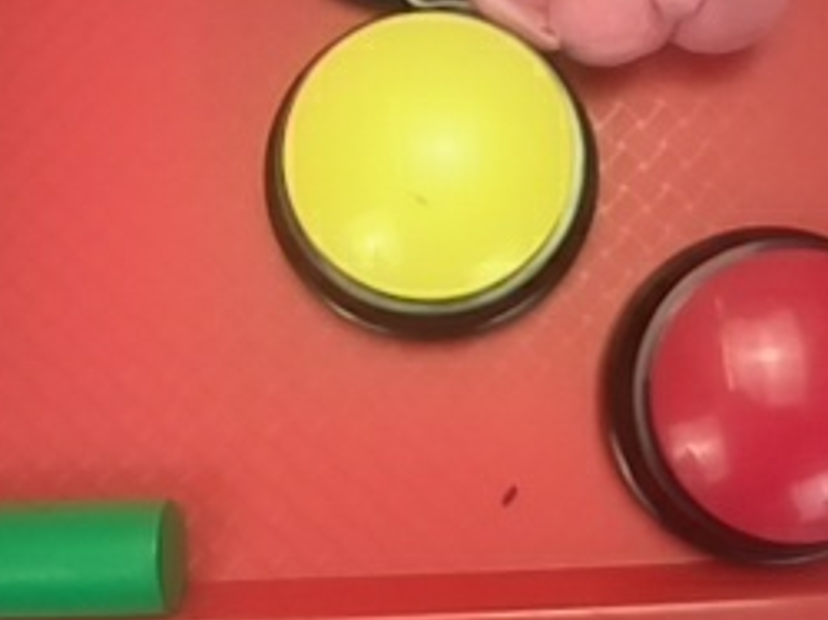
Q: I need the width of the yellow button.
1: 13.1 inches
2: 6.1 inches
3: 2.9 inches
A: 3
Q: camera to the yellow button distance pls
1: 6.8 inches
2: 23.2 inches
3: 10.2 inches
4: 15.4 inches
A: 3
